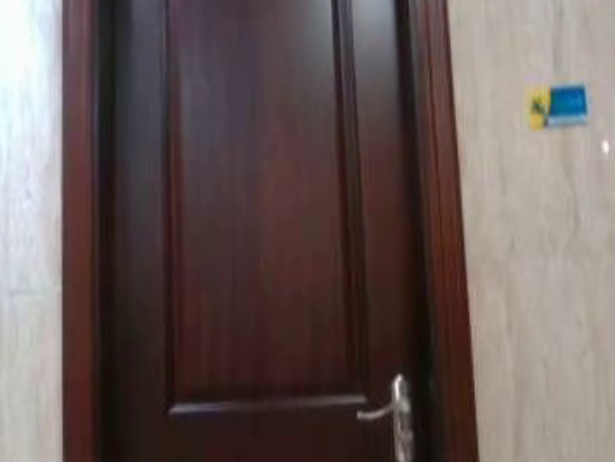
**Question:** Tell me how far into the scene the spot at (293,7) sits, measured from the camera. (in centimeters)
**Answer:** around 137.2 cm

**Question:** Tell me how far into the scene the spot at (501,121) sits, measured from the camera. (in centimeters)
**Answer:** around 124.9 cm

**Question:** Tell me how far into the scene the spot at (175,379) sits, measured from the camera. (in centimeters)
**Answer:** around 120.6 cm

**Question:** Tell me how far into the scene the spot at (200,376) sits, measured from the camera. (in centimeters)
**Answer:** around 121.1 cm

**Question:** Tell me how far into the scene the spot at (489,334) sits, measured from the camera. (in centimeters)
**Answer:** around 116.4 cm

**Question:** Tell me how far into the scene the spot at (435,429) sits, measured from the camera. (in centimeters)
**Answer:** around 114.8 cm

